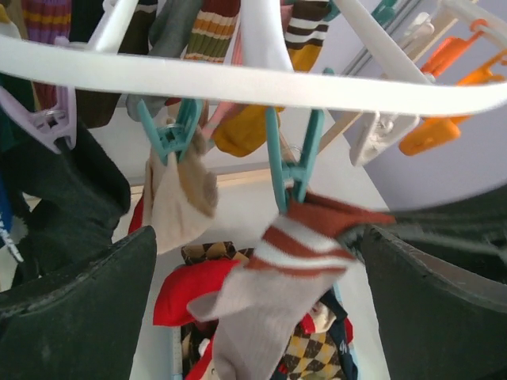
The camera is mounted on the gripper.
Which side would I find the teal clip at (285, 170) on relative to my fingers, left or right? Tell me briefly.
Right, I think.

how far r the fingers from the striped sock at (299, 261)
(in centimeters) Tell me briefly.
4.7 centimetres from the fingertips.

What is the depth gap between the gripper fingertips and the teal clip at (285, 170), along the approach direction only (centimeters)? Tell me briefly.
About 4.0 centimetres along the axis.

